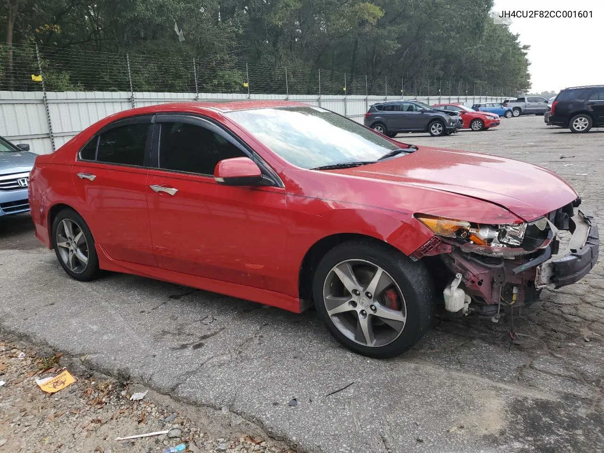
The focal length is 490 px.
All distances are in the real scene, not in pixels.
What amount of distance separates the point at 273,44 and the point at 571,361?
40420mm

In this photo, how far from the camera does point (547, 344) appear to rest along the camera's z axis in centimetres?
316

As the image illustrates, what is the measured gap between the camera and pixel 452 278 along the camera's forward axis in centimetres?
288

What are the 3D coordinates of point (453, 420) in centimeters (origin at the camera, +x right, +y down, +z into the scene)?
(76, 98, 248)

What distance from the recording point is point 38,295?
4.43 m

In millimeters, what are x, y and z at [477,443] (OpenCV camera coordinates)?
(829, 1022, 2318)

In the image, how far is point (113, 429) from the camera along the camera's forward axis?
258 centimetres

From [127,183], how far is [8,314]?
1.46 meters

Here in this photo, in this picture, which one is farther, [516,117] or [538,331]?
[516,117]

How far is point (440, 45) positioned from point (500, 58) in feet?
78.9

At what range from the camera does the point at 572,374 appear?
2.82 m

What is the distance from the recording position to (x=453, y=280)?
111 inches

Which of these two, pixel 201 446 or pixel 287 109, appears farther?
pixel 287 109

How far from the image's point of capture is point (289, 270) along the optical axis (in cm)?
324

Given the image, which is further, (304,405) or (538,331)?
(538,331)

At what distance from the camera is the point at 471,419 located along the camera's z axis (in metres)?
2.48

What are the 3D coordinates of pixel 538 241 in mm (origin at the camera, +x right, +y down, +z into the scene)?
(1362, 88, 2830)

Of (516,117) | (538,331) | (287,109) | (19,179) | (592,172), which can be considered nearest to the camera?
(538,331)

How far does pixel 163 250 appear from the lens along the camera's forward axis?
3891mm

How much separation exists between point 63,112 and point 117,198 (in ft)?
42.3

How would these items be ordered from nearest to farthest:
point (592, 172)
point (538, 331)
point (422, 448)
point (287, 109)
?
1. point (422, 448)
2. point (538, 331)
3. point (287, 109)
4. point (592, 172)

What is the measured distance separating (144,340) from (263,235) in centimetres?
116

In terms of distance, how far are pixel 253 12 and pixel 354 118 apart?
11.8 m
